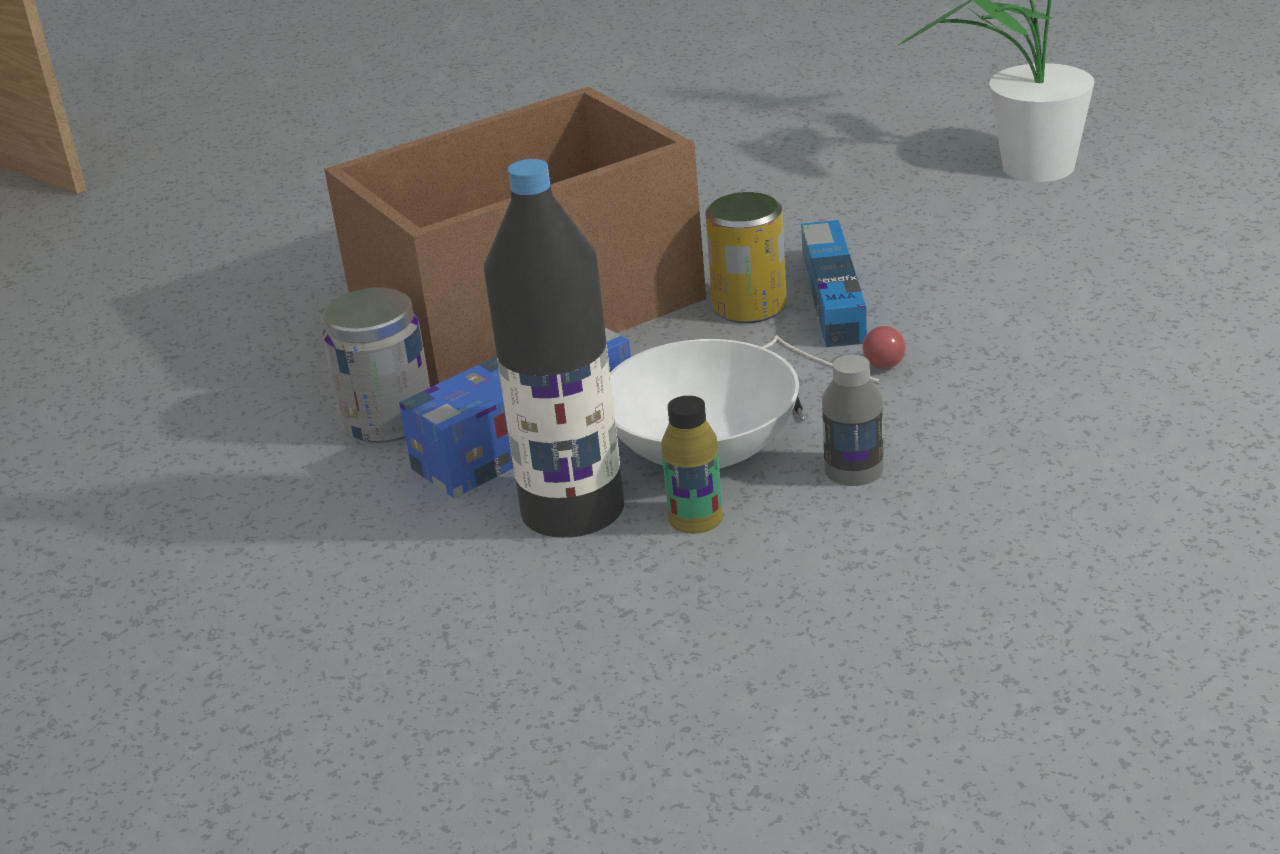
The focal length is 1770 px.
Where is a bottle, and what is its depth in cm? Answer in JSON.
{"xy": [852, 424], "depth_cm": 144.9}
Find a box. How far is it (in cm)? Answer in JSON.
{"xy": [833, 284], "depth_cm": 169.7}
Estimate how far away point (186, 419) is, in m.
1.671
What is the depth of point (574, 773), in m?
1.218
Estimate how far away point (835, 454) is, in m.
1.472
